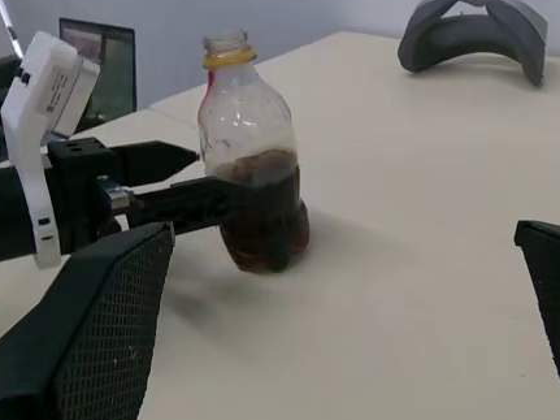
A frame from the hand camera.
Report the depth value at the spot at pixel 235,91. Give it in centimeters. 28.7 centimeters
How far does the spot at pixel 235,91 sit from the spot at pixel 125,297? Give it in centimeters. 22.4 centimeters
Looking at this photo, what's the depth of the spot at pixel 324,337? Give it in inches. 11.3 inches
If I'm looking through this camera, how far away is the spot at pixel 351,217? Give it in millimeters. 381 millimeters
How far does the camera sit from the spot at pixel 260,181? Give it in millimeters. 297 millimeters
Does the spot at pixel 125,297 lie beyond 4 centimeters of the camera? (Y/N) Y
